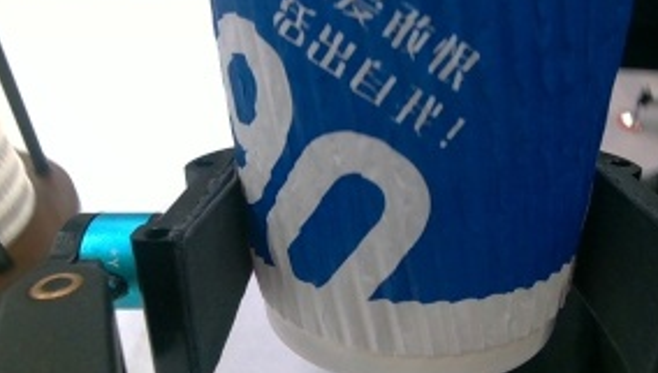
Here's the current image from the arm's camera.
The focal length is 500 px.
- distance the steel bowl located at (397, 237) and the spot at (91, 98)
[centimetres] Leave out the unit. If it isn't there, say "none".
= none
